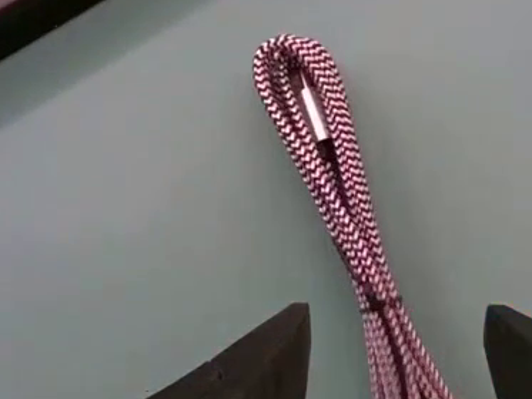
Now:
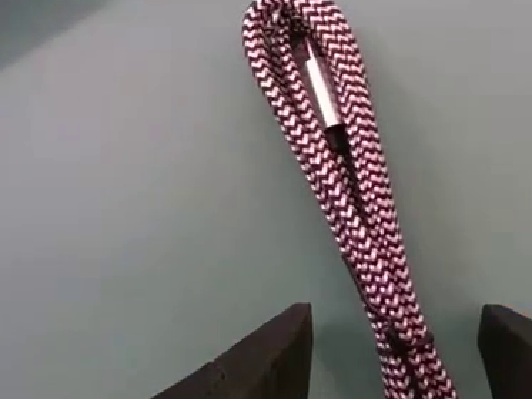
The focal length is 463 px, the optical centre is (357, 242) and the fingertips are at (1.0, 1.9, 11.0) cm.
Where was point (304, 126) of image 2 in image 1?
[301, 140]
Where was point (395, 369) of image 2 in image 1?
[374, 323]
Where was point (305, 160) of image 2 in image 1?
[303, 166]
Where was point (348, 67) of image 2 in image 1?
[334, 95]
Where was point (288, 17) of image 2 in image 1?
[286, 56]
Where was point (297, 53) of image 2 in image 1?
[294, 83]
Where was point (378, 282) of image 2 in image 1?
[359, 257]
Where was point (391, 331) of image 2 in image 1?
[370, 293]
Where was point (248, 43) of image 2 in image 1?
[257, 77]
